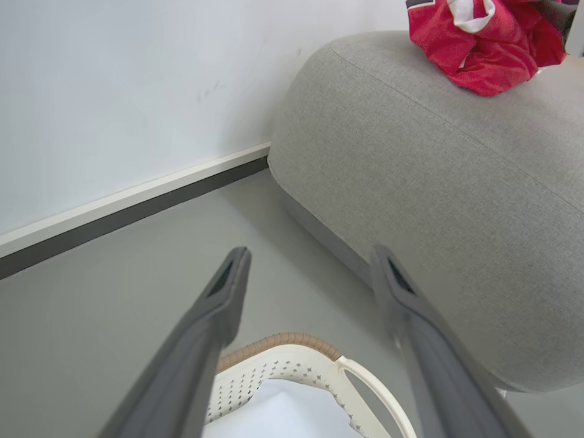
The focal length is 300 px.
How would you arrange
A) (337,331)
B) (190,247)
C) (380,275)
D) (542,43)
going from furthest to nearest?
1. (190,247)
2. (337,331)
3. (542,43)
4. (380,275)

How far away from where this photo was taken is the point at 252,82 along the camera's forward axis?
20.89 inches

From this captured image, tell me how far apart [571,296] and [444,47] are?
315 mm

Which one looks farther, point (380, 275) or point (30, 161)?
point (30, 161)

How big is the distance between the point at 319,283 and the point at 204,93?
370mm

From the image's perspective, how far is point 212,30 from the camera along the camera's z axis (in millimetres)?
418

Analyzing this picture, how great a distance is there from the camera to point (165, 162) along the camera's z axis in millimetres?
505

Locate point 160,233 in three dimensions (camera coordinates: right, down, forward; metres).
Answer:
(-0.232, 0.026, 0.534)

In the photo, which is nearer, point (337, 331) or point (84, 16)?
point (84, 16)

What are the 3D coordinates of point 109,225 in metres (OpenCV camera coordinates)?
(-0.301, 0.011, 0.498)

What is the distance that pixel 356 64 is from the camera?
1.275 feet

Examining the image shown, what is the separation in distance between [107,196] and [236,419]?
0.371 meters

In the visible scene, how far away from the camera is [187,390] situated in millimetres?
61

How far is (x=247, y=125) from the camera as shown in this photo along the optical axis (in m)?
0.593

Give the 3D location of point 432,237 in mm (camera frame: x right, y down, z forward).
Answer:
(174, 23, 360)

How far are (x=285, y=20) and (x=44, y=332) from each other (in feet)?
1.911

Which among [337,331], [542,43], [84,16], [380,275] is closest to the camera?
[380,275]

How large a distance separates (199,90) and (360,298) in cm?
43.8

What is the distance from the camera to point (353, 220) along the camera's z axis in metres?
0.436

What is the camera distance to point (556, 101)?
37.7cm

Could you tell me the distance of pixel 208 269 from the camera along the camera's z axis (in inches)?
19.90

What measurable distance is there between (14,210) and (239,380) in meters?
0.356

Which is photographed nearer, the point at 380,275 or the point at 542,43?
the point at 380,275
